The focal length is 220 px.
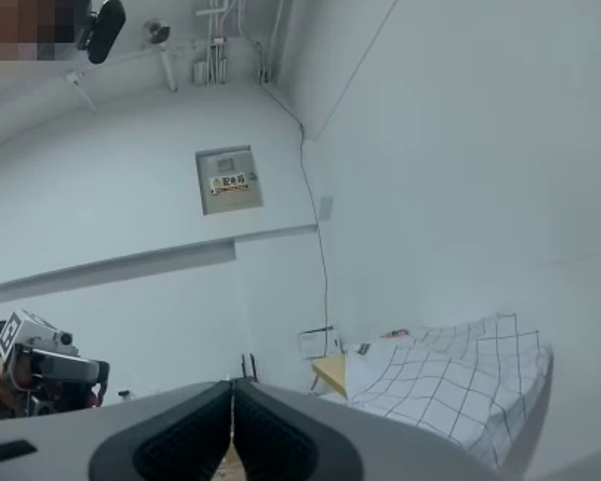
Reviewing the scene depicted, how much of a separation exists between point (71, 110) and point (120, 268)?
1.776 metres

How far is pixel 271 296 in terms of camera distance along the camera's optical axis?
1.649 m

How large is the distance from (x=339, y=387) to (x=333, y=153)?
58.79 inches

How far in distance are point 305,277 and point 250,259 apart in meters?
0.450

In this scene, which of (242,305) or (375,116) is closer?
(375,116)

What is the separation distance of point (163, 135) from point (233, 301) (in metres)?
1.549

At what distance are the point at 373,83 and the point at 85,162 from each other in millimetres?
2246

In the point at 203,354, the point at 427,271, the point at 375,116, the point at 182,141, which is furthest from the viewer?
the point at 182,141

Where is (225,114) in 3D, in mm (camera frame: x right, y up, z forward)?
(-614, 1161, 1854)

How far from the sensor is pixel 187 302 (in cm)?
150.7

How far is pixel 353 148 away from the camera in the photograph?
1445 millimetres

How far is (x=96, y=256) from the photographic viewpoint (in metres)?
1.250

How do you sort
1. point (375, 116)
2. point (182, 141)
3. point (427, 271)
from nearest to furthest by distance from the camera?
point (427, 271)
point (375, 116)
point (182, 141)

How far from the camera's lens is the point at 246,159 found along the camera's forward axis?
1826 millimetres

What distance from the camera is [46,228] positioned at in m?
1.137

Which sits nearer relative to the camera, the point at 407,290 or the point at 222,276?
the point at 407,290

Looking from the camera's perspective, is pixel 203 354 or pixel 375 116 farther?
pixel 203 354

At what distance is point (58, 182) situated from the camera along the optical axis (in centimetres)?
124.4

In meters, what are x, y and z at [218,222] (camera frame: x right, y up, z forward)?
(-0.606, 0.145, 1.608)

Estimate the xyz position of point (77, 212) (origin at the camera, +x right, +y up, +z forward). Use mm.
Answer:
(-1771, 310, 1266)

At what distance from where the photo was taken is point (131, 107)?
1600 millimetres

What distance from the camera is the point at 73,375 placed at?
0.129 metres

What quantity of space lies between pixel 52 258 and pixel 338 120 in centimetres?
245.7
